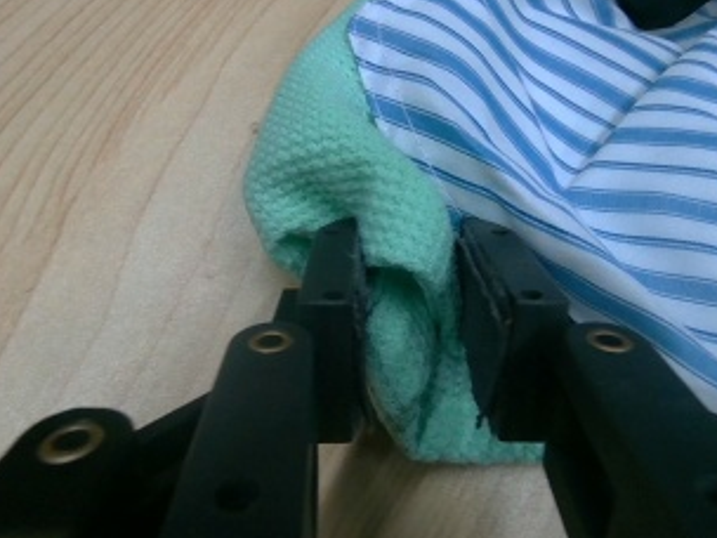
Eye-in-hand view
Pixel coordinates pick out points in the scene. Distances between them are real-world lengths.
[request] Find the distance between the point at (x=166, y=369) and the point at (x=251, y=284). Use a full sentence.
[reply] Measured point to point, the point at (x=166, y=369) and the point at (x=251, y=284) are 25 millimeters apart.
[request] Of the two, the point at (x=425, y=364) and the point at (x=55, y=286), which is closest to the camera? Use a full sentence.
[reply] Of the point at (x=425, y=364) and the point at (x=55, y=286), the lower depth value goes to the point at (x=425, y=364).
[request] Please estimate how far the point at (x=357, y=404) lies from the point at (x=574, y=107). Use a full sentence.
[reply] The distance from the point at (x=357, y=404) to the point at (x=574, y=107) is 86 millimeters.
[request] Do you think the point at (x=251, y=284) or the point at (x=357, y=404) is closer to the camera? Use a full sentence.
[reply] Between the point at (x=251, y=284) and the point at (x=357, y=404), the one closer to the camera is the point at (x=357, y=404).
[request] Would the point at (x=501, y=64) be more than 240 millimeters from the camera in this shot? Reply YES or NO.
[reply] NO.
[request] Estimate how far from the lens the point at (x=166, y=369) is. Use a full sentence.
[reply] From the viewpoint of this photo, the point at (x=166, y=369) is 105 millimeters away.
